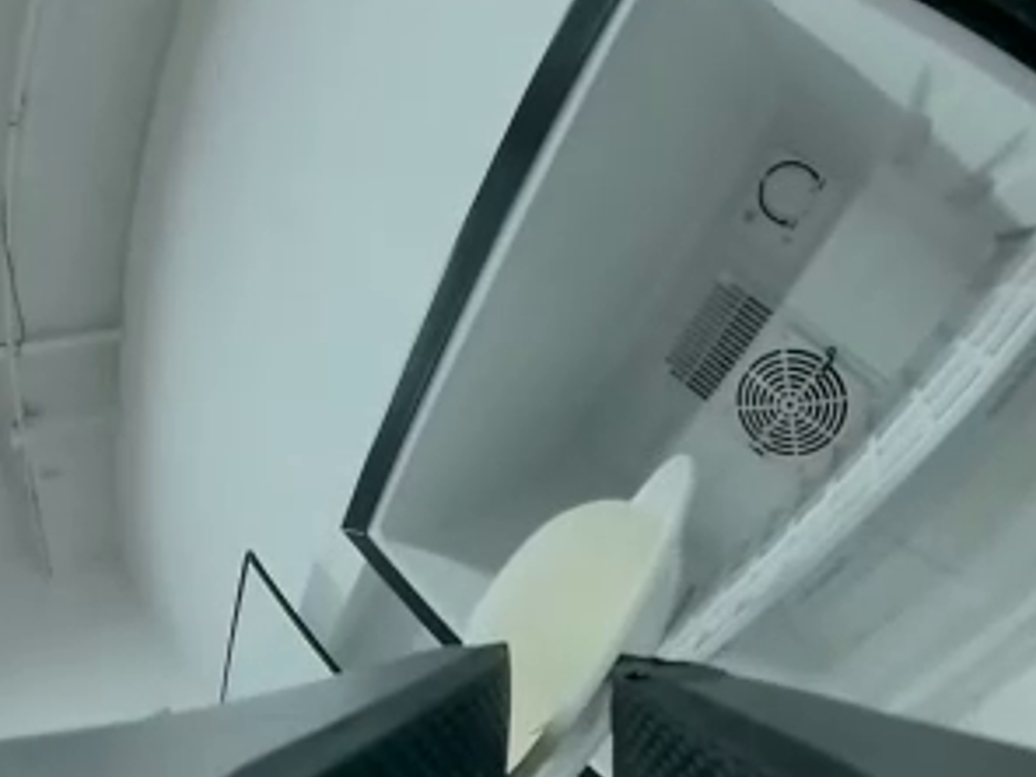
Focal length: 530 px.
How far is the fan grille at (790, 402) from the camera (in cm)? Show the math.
Actual size ≈ 7.9 cm
Endpoints: (736, 402), (845, 402)
Size in the image = 845 - 736 = 109 px
Distance = focal length * actual size / size in the image = 530 * 7.9 / 109 = 38.4 cm
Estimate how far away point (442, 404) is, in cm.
28.0
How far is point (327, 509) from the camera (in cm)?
117.0
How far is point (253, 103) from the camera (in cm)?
108.0
